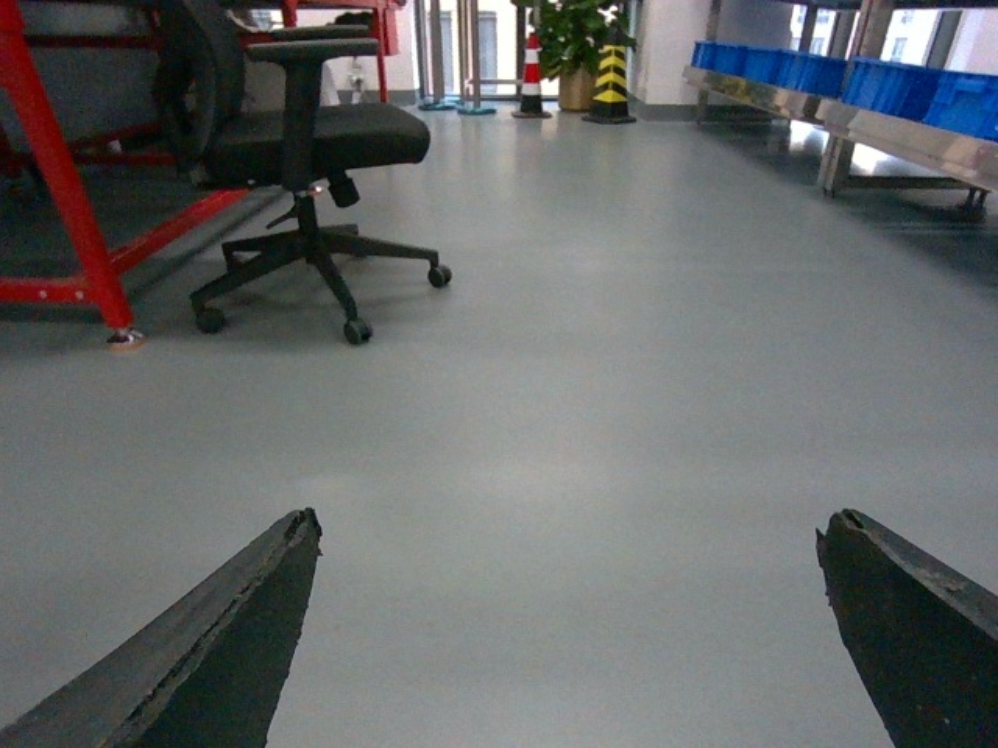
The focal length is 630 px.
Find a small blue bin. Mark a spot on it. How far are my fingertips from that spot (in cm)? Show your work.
Where the fingertips would meet: at (565, 529), depth ~ 10.1 cm
Small blue bin: at (964, 105), depth ~ 165.2 cm
Ahead = object depth - fingertip depth = 165.2 - 10.1 = 155.1 cm
Right of the fingertips ~ 120.0 cm
Down from the fingertips ~ -77.8 cm
Distance = sqrt(ahead**2 + right**2 + down**2) = sqrt(155.1**2 + 120.0**2 + (-77.8)**2) = 211.0 cm
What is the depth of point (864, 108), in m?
2.07
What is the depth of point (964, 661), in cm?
7.1
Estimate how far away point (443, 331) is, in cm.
148.1
